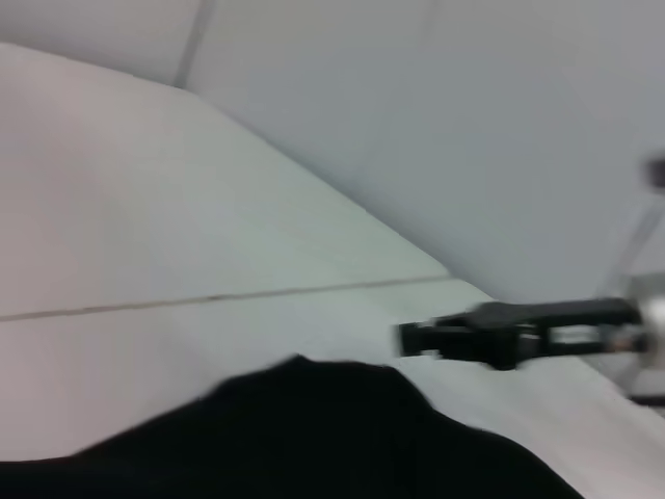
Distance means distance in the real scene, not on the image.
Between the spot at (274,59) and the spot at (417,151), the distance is 29.7 cm.
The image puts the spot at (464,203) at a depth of 88.2 cm.
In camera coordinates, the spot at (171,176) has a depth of 67.0 cm.
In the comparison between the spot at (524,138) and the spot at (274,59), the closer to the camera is the spot at (524,138).
